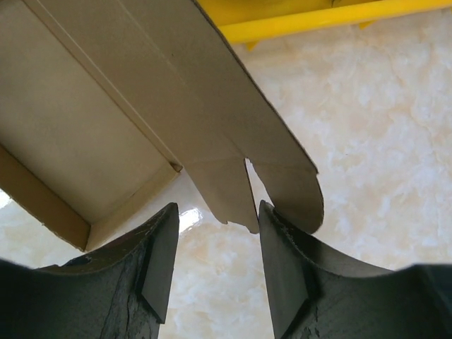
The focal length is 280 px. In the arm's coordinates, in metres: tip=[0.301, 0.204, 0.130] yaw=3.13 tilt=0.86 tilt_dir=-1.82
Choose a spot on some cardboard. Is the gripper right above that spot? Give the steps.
Cardboard: pixel (135, 54)
Where the gripper would land: (187, 187)
Offset right in the image: about -0.043 m
Offset up in the image: about 0.076 m
Image right, in the arm's axes = (cos(yaw), sin(yaw)) = (cos(3.13), sin(3.13)) = (-1.000, 0.012)
Image up, in the arm's axes = (-sin(yaw), cos(yaw)) = (-0.012, -1.000)
Move = offset right * image right + offset up * image up = -0.043 * (-1.000, 0.012) + 0.076 * (-0.012, -1.000) = (0.042, -0.077) m
Goal = tip + move = (0.301, 0.204) + (0.042, -0.077) = (0.343, 0.127) m
Distance to move = sqrt(0.042^2 + (-0.077)^2) = 0.088 m
Lined up (within 0.02 m)? 0.088 >= 0.02, so no
